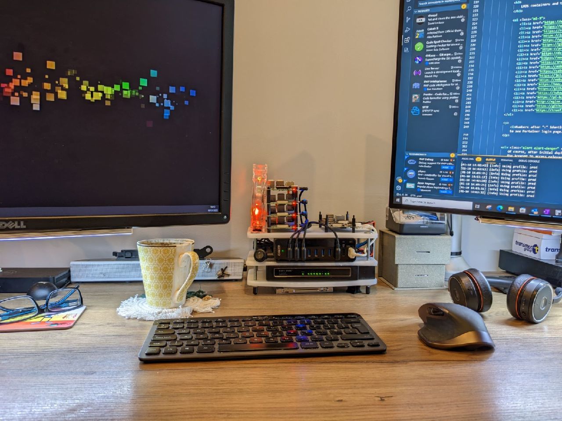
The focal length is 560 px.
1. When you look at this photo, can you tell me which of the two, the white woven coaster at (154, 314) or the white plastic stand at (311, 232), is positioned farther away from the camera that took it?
The white plastic stand.
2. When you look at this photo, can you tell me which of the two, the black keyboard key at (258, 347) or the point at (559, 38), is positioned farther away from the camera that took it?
The point at (559, 38).
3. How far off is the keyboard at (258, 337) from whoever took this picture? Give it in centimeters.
69.1 centimeters.
